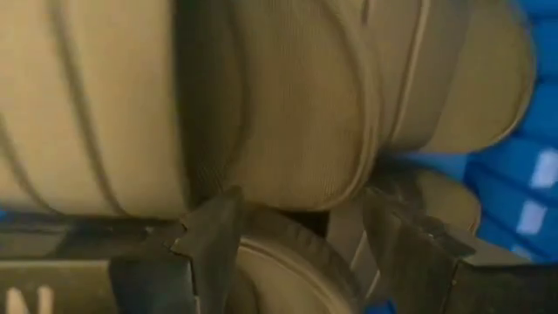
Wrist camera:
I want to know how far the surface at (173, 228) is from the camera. Estimated at 7.1 cm.
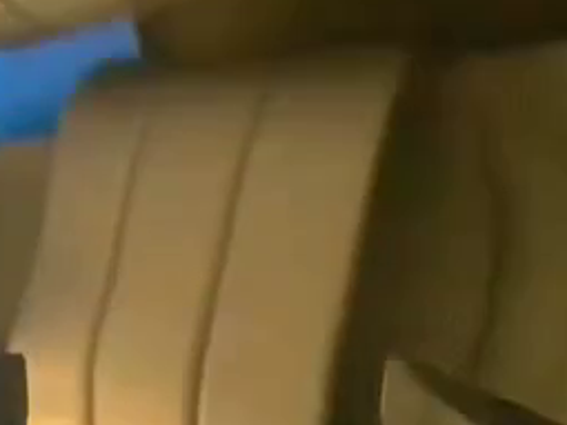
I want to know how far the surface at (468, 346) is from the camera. Estimated at 14.4 cm.
